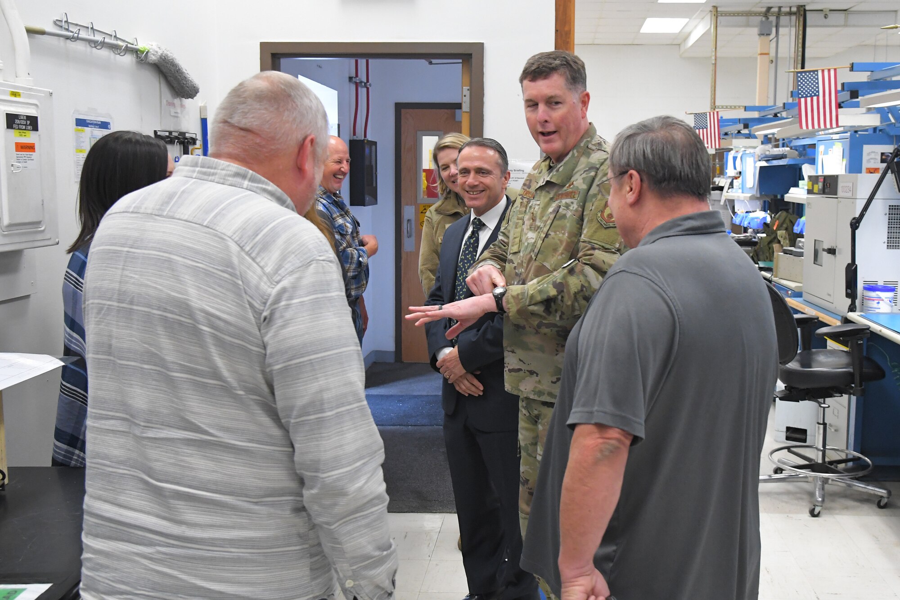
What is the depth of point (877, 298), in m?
3.66
